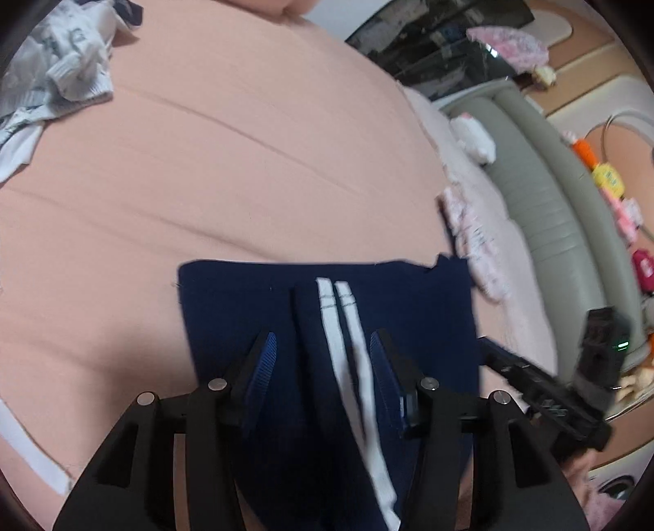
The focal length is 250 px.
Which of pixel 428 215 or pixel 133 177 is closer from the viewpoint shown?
pixel 133 177

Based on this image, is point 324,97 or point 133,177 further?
point 324,97

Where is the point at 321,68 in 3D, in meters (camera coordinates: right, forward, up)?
(-0.001, 0.377, 0.400)

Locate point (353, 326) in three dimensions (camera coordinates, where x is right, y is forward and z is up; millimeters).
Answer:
(19, 147, -33)

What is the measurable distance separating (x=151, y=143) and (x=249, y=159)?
0.252 feet

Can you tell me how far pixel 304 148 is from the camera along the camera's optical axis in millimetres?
221

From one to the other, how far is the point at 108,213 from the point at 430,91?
220.3cm

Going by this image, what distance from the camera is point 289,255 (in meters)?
0.16

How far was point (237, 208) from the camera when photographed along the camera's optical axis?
0.490 feet

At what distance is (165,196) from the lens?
0.12 meters

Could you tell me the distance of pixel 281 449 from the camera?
0.10 m

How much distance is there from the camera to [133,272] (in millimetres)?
96

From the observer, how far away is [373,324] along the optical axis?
0.511 feet

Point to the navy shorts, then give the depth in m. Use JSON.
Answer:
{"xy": [327, 310], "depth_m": 0.143}

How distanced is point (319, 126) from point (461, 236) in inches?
11.01

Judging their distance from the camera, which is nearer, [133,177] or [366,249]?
[133,177]

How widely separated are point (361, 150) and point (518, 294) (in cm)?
53.8

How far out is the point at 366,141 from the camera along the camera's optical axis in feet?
1.06
